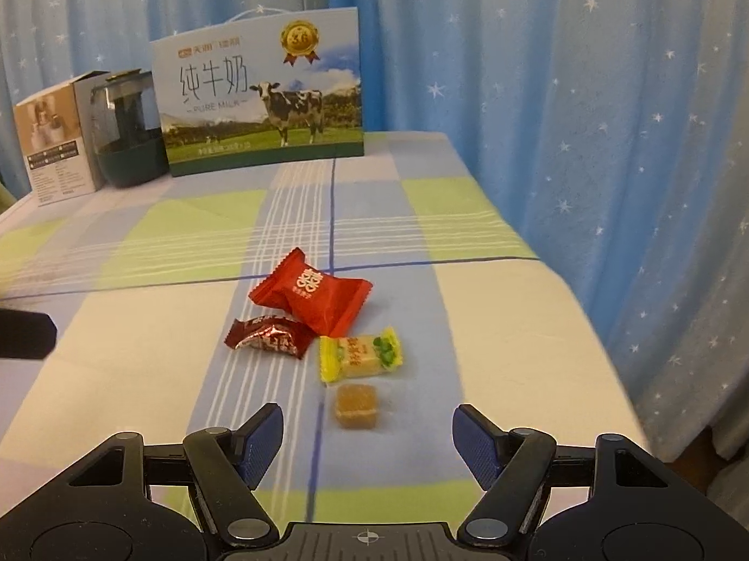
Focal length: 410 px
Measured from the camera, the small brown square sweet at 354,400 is eight inches away.
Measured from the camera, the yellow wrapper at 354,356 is nine inches away.
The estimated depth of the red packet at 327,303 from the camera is ten inches.
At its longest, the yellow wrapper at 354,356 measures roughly two inches.
